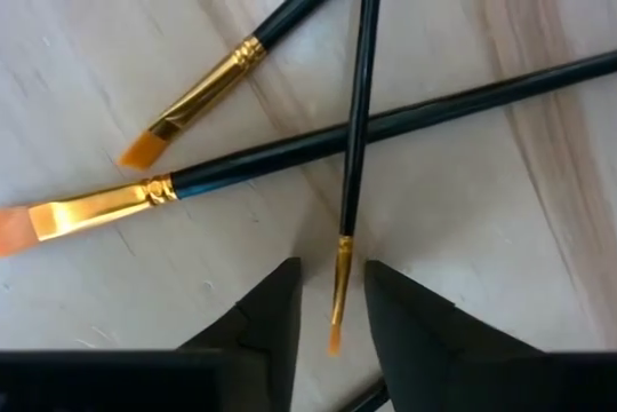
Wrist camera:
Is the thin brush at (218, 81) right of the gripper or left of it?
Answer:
left
